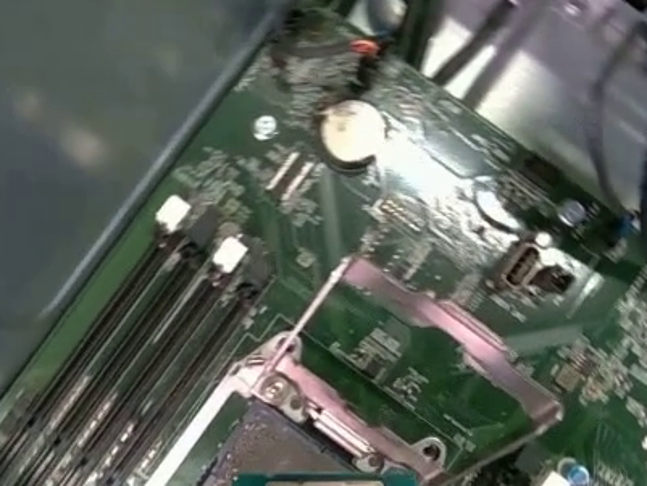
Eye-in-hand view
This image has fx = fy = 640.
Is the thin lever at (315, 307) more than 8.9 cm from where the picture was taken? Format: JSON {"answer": true}
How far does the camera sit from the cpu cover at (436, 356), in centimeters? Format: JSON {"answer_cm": 20.1}
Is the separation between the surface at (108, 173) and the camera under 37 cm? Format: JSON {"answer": true}
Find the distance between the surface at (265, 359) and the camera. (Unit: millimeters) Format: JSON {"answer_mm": 195}
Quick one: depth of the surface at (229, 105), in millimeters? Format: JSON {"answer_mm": 208}
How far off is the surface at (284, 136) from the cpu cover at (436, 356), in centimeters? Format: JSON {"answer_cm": 8.4}
